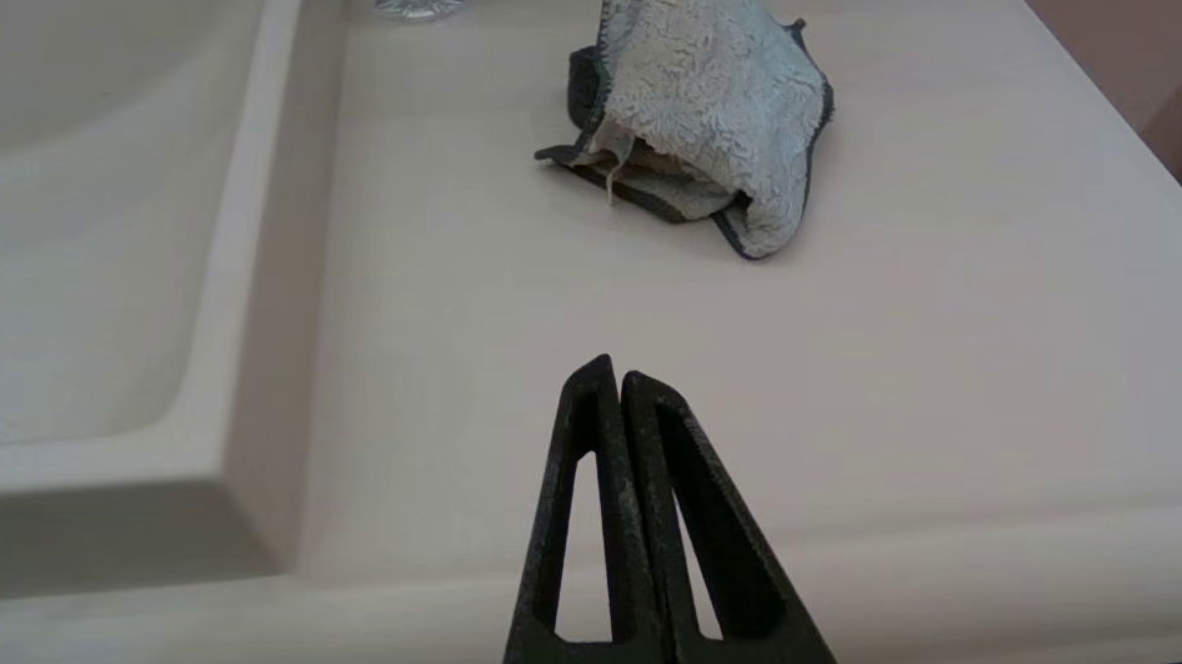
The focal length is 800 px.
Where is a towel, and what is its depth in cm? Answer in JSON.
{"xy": [695, 96], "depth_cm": 28.5}
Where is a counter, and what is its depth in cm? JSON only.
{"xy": [1015, 385], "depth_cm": 28.3}
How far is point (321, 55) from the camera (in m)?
0.344
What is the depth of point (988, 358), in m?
0.289
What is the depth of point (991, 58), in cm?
39.6
